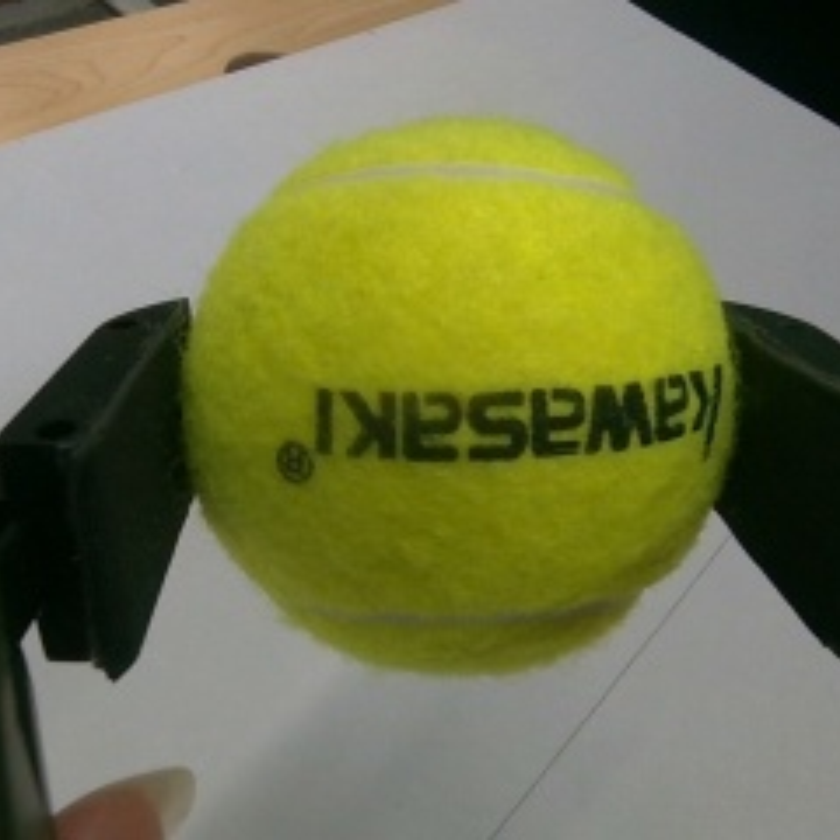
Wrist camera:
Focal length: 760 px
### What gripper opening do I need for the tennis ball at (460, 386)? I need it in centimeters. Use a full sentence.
The breadth of the tennis ball at (460, 386) is about 5.3 cm.

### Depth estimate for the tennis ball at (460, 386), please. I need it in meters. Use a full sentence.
Measured from the camera, the tennis ball at (460, 386) is 0.062 m away.

